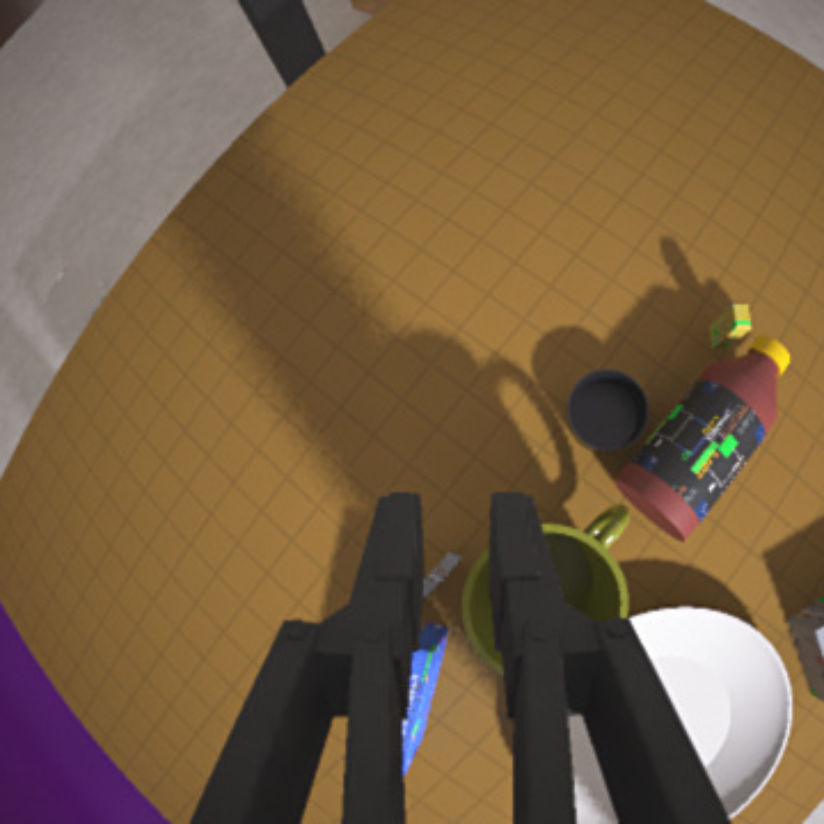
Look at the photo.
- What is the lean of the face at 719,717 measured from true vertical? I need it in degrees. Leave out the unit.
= 88
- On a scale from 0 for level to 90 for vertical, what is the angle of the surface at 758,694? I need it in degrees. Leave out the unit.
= 30
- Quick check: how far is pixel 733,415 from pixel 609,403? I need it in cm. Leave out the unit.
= 9
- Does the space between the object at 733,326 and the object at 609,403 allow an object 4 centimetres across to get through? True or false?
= True
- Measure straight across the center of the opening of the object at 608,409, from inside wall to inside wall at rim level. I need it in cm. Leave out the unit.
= 5
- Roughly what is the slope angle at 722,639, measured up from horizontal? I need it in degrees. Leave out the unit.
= 32
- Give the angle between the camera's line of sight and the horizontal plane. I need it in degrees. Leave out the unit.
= 74
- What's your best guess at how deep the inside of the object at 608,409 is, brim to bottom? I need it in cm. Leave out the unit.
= 3
